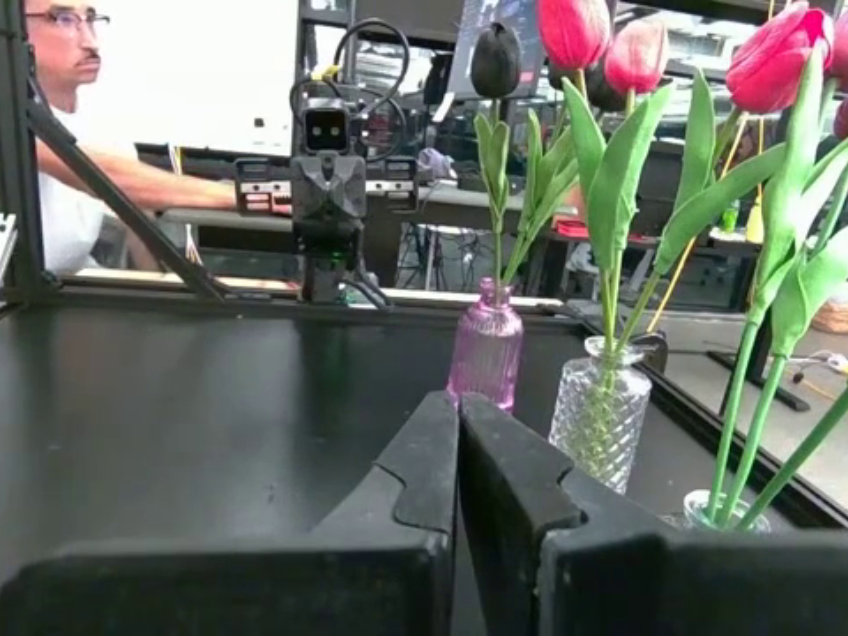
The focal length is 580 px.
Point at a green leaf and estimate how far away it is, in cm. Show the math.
Position in the image: (610, 202)
Endpoints: (595, 255), (641, 103)
Size in the image = √((641 - 595)² + (255 - 103)²) = 159 px
True size ≈ 8.2 cm
Depth = focal length · true size / size in the image = 580 · 8.2 / 159 = 29.9 cm
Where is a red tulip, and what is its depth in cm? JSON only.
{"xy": [767, 60], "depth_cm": 24.7}
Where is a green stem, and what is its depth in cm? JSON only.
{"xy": [772, 492], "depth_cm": 25.1}
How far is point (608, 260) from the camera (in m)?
0.318
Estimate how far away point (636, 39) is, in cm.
35.1
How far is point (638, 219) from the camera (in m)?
2.342
